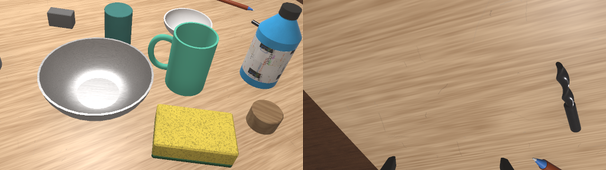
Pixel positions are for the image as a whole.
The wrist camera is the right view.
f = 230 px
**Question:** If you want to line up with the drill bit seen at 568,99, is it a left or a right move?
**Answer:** Right

